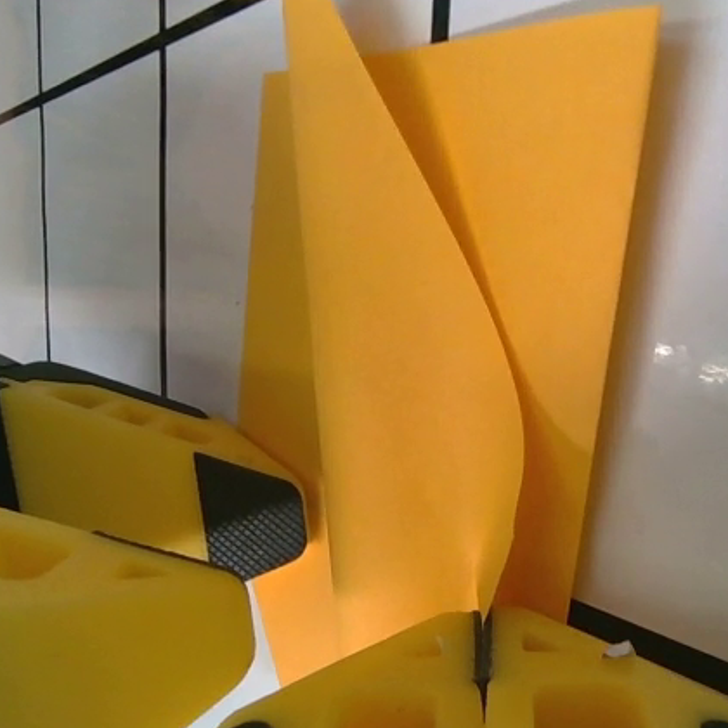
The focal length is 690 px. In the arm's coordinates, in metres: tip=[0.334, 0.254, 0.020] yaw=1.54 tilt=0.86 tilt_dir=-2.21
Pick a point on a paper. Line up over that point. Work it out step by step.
Paper: pixel (453, 208)
Going straight down, the gripper lands at: (527, 631)
Gap right in the picture ≈ -0.007 m
Gap up in the picture ≈ 0.062 m
Picture right, in the arm's axes = (cos(yaw), sin(yaw)) = (cos(1.54), sin(1.54)) = (0.031, 1.000)
Picture up, in the arm's axes = (-sin(yaw), cos(yaw)) = (-1.000, 0.031)
Move = gap right × picture right + gap up × picture up = -0.007 × (0.031, 1.000) + 0.062 × (-1.000, 0.031) = (-0.062, -0.005) m
Target = tip + move = (0.334, 0.254) + (-0.062, -0.005) = (0.272, 0.249) m
Distance to move = √((-0.062)² + (-0.005)²) = 0.062 m
Lined up already (within 0.02 m)? 0.062 ≥ 0.02, so no
